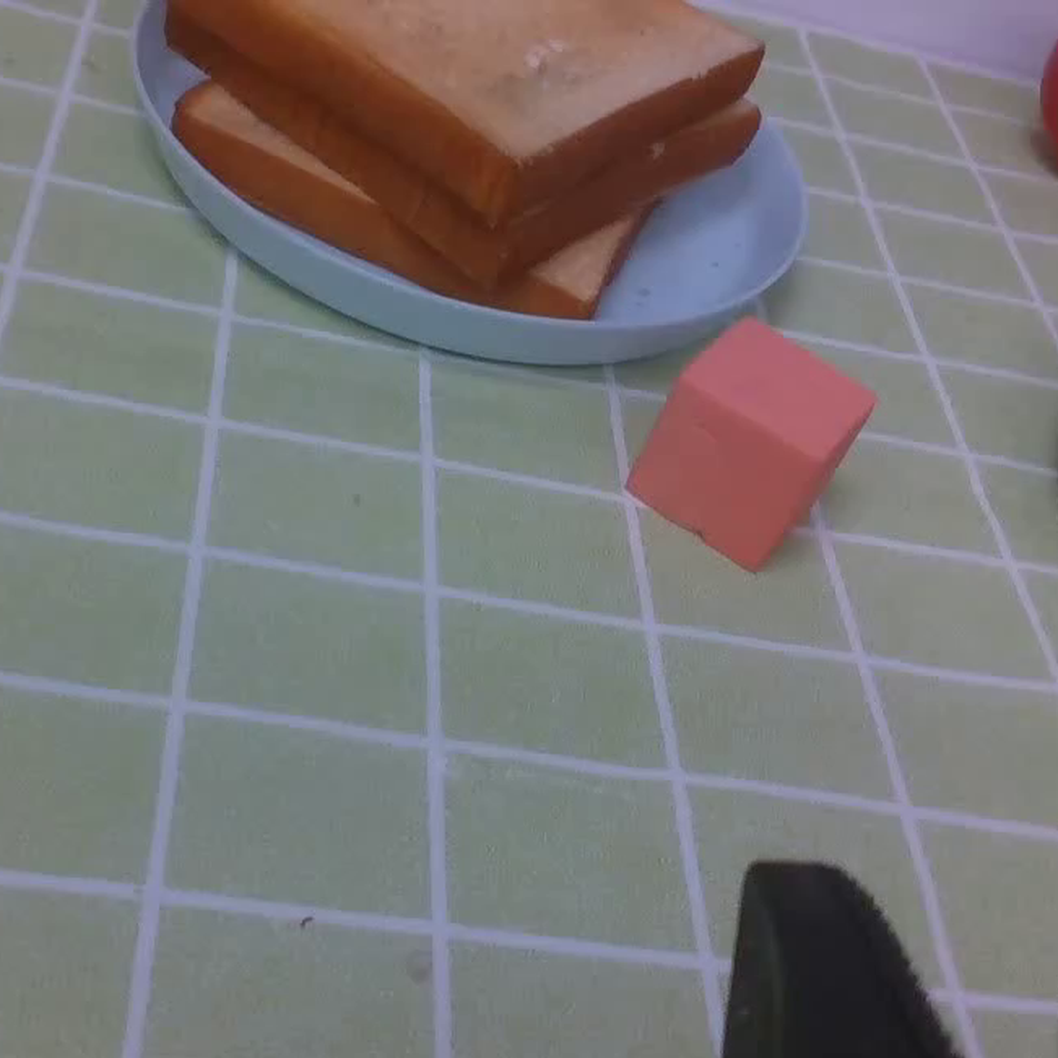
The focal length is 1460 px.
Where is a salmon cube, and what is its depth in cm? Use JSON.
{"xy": [748, 437], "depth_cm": 32.1}
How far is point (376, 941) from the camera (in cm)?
24.8
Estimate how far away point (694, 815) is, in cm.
28.6
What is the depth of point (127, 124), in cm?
40.7
